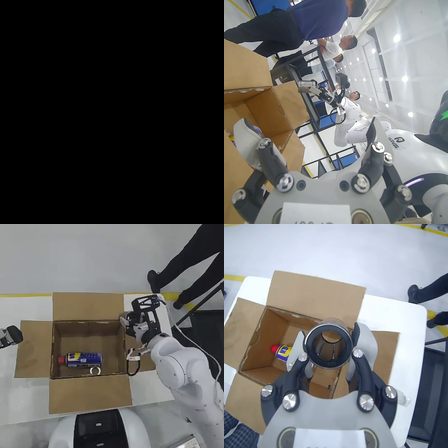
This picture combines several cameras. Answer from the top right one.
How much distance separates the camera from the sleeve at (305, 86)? Along the camera's viewing axis, the sleeve at (305, 86) is 41.5cm out.
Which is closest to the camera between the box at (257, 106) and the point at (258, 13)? Weighing the box at (257, 106) against the point at (258, 13) for camera distance, the nearer is the box at (257, 106).
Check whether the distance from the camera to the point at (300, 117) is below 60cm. yes
